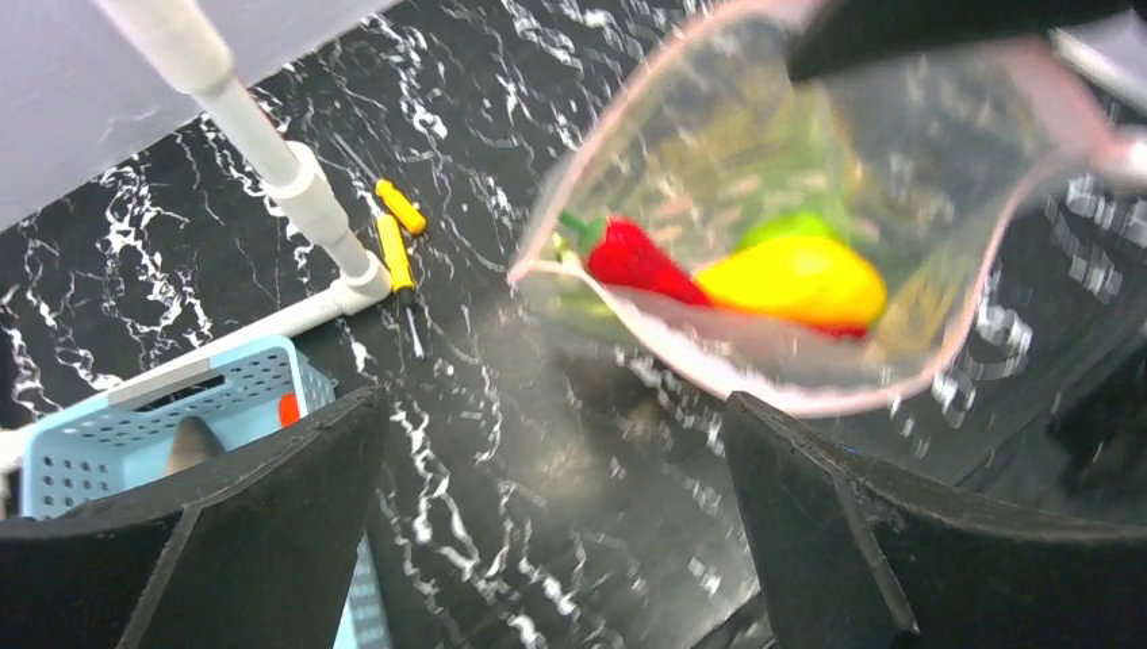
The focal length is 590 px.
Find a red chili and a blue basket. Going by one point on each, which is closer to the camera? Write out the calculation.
Red chili: pixel (626, 262), depth ≈ 24.9 cm
Blue basket: pixel (102, 442), depth ≈ 46.6 cm
Comparison: 24.9 < 46.6
Closer to the camera: red chili
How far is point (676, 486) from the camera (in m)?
0.455
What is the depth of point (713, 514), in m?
0.446
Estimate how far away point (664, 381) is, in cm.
48.6
